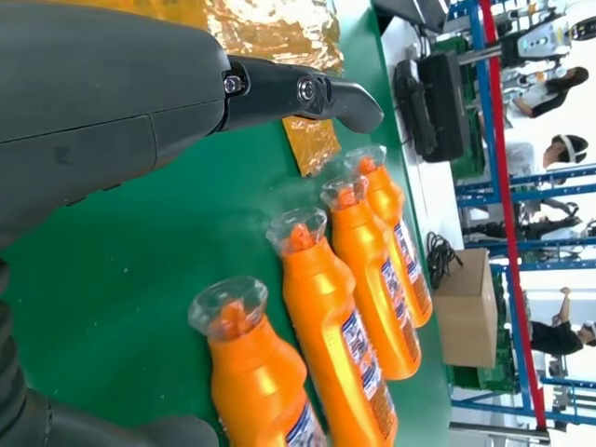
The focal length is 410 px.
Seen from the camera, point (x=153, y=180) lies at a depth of 28.8 cm.
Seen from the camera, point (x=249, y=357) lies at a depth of 29.7 cm.
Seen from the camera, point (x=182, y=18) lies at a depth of 32.8 cm.
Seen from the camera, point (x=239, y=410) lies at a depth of 29.8 cm.
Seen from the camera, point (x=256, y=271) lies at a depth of 39.1 cm.
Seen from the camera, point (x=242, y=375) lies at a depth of 29.7 cm.
